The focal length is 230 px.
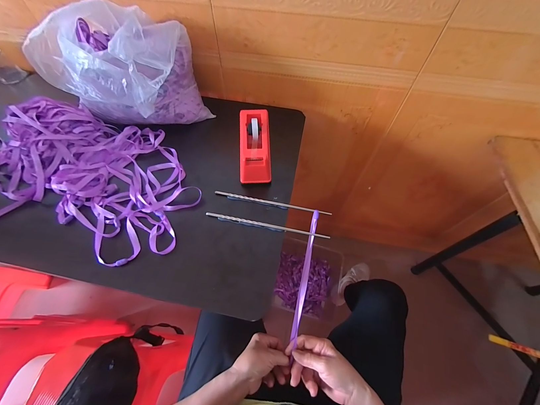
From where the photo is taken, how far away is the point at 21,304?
40.41 inches

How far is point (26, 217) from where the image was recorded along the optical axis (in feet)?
1.387

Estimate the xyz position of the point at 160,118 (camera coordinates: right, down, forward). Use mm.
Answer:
(-245, -188, 508)

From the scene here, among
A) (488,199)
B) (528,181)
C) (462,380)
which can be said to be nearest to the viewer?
(528,181)

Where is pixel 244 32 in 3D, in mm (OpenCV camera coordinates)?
(-55, -370, 494)

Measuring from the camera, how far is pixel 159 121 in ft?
1.701

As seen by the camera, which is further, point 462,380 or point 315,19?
point 462,380

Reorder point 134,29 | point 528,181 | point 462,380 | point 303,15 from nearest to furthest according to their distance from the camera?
point 134,29, point 303,15, point 528,181, point 462,380

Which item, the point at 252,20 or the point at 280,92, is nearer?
the point at 252,20

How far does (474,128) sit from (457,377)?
1.147 m

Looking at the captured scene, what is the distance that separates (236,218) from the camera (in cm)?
41.1

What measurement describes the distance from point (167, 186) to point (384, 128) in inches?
22.55

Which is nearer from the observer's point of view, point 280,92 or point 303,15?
point 303,15

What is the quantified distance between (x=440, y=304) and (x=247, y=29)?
4.279 feet

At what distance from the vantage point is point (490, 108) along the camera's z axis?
508mm

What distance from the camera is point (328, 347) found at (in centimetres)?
42.0

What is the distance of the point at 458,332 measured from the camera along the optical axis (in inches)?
40.97

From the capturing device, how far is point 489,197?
76.5 centimetres

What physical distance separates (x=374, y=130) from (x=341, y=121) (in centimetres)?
9.7

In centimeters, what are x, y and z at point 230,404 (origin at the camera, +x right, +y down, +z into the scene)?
(-6.5, 33.0, 37.0)

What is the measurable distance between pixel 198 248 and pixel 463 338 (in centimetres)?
129.5

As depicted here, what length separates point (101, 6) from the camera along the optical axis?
400 mm

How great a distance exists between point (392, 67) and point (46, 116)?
0.741 metres
